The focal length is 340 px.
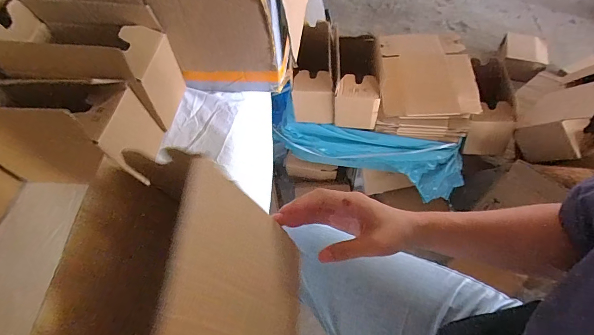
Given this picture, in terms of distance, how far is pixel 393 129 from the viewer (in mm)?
792

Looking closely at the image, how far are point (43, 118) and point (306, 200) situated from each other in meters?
0.287

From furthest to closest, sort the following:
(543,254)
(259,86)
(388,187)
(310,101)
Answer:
(388,187), (310,101), (259,86), (543,254)

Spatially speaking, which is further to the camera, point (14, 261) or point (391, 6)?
point (391, 6)

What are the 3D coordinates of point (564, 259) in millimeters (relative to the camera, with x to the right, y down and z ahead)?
(275, 95, 348)

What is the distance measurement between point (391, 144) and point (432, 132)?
0.312 ft

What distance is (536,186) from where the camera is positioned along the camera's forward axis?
2.489 feet

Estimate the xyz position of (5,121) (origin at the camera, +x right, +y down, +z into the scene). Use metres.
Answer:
(-0.314, -0.049, 0.364)

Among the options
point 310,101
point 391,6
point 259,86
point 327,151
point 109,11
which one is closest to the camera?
point 109,11

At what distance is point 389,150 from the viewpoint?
81.7 centimetres

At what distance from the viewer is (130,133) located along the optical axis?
555 mm

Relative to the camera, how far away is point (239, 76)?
0.558 metres

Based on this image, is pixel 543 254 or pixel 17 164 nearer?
pixel 543 254

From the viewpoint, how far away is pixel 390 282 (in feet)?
1.620

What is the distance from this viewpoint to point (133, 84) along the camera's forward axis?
428 millimetres

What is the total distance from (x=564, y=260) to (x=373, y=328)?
24.8 centimetres

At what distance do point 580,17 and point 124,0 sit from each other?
2.145 metres

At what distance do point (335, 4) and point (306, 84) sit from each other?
1.204 metres

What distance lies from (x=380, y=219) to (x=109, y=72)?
1.192 feet

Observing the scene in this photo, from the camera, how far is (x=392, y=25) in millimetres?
1685

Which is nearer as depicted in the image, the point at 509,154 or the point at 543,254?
the point at 543,254

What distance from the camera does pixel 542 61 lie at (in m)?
1.422

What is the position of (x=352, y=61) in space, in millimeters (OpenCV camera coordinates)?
(125, -240, 762)
